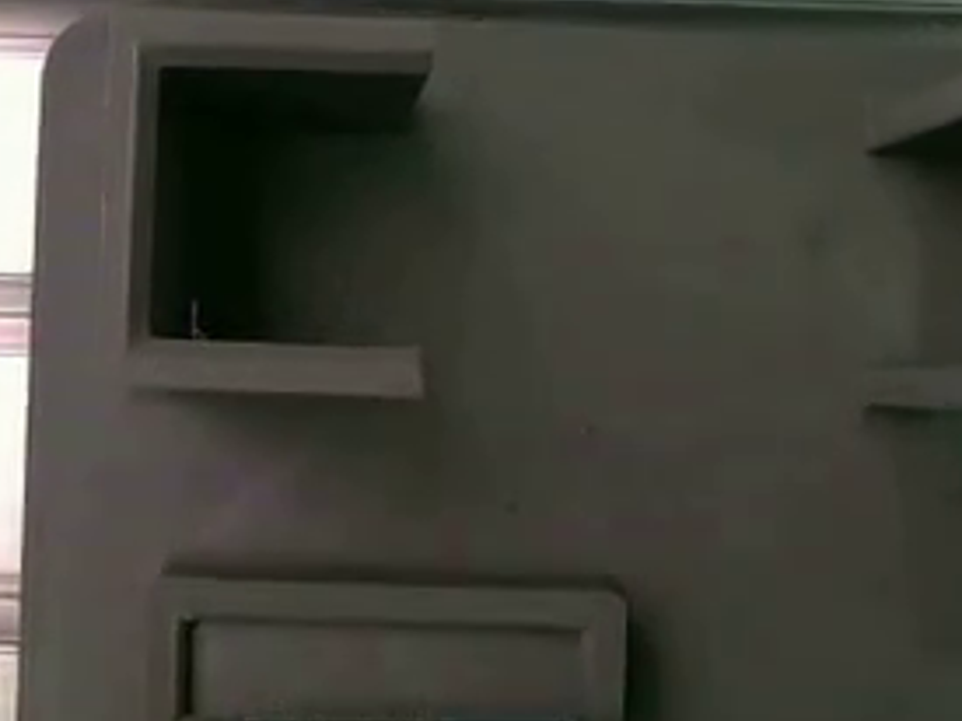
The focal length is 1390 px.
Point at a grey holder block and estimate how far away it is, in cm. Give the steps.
Location: (253, 645)
Opposite edges: (160, 646), (625, 660)
Span in the image = sqrt((625 - 160)**2 + (660 - 646)**2) = 465 px
Physical span ~ 5.7 cm
Depth = focal length * physical span / span in the image = 1390 * 5.7 / 465 = 17.0 cm
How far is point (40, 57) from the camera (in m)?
0.187
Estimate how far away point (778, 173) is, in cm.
18.2
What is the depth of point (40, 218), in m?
0.182
